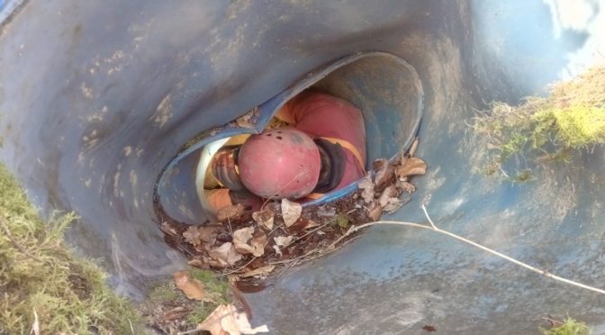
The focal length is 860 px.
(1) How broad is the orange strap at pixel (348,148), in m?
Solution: Approx. 0.02 m.
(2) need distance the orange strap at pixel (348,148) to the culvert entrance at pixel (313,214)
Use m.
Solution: Approx. 0.31 m.
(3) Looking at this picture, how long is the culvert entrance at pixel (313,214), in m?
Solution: Approx. 0.83 m.
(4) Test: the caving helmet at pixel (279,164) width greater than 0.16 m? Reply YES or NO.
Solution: YES.
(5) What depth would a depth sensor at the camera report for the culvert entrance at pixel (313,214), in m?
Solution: Approx. 2.48 m.
